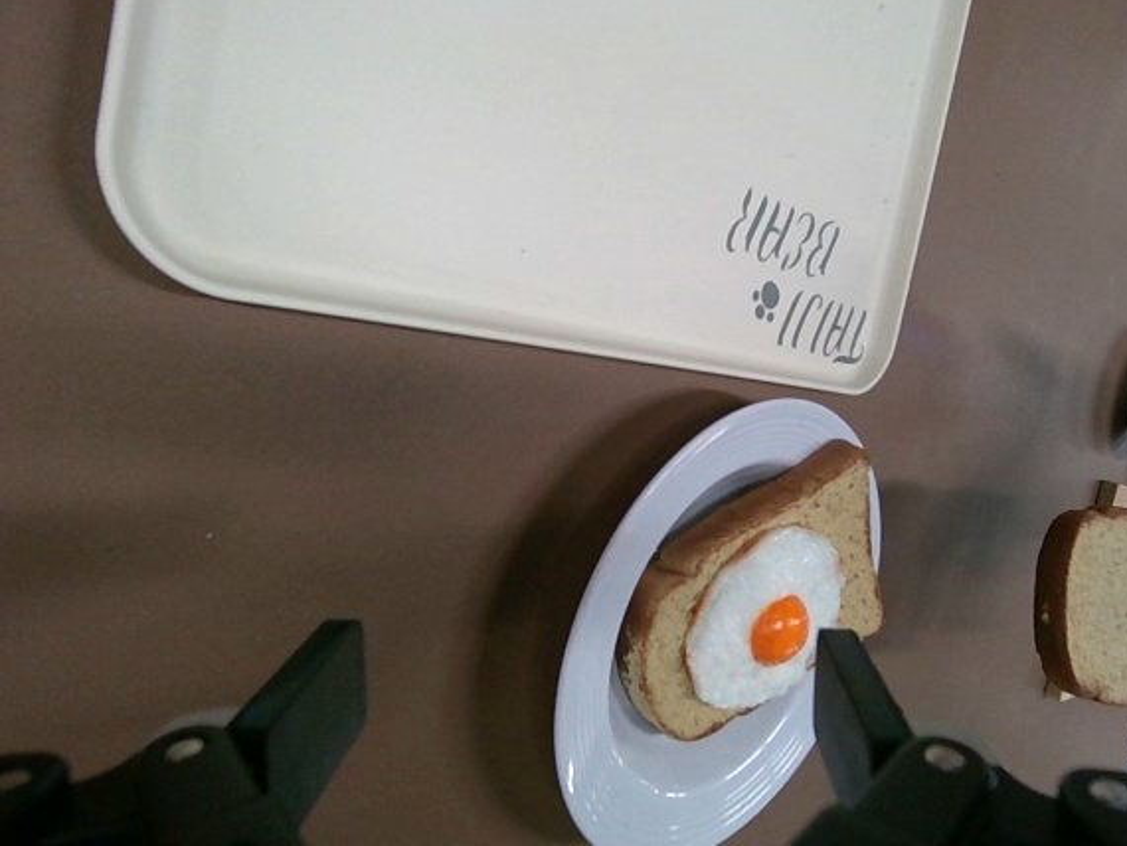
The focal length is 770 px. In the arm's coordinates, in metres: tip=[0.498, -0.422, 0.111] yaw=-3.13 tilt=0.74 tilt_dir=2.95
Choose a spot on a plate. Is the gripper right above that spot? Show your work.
Plate: at (639, 785)
Spot straight below the gripper: (366, 516)
Gap right in the picture ~ 0.095 m
Gap up in the picture ~ -0.146 m
Picture right, in the arm's axes = (cos(yaw), sin(yaw)) = (cos(-3.13), sin(-3.13)) = (-1.000, -0.012)
Picture up, in the arm's axes = (-sin(yaw), cos(yaw)) = (0.012, -1.000)
Move = gap right * picture right + gap up * picture up = 0.095 * (-1.000, -0.012) + (-0.146) * (0.012, -1.000) = (-0.097, 0.145) m
Goal = tip + move = (0.498, -0.422) + (-0.097, 0.145) = (0.401, -0.277) m
Length of the move = sqrt((-0.097)**2 + 0.145**2) = 0.174 m
Lined up (within 0.02 m)? 0.174 >= 0.02, so no
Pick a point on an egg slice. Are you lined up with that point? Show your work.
Egg slice: at (776, 593)
Spot straight below the gripper: (366, 516)
Gap right in the picture ~ 0.162 m
Gap up in the picture ~ -0.073 m
Picture right, in the arm's axes = (cos(yaw), sin(yaw)) = (cos(-3.13), sin(-3.13)) = (-1.000, -0.012)
Picture up, in the arm's axes = (-sin(yaw), cos(yaw)) = (0.012, -1.000)
Move = gap right * picture right + gap up * picture up = 0.162 * (-1.000, -0.012) + (-0.073) * (0.012, -1.000) = (-0.163, 0.071) m
Goal = tip + move = (0.498, -0.422) + (-0.163, 0.071) = (0.335, -0.351) m
Length of the move = sqrt((-0.163)**2 + 0.071**2) = 0.178 m
Lined up (within 0.02 m)? 0.178 >= 0.02, so no
